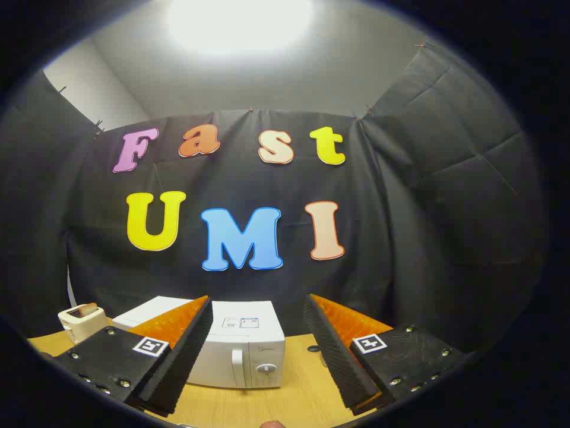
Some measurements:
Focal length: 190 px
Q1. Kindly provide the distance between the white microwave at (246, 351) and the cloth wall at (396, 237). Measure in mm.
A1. Approx. 711mm.

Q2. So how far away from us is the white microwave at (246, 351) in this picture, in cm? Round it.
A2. Approx. 28cm.

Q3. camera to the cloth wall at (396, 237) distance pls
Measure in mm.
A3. Approx. 708mm.

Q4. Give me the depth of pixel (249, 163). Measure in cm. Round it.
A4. Approx. 89cm.

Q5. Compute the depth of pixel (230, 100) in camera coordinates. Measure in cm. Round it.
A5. Approx. 200cm.

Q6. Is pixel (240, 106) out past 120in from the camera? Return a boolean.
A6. False

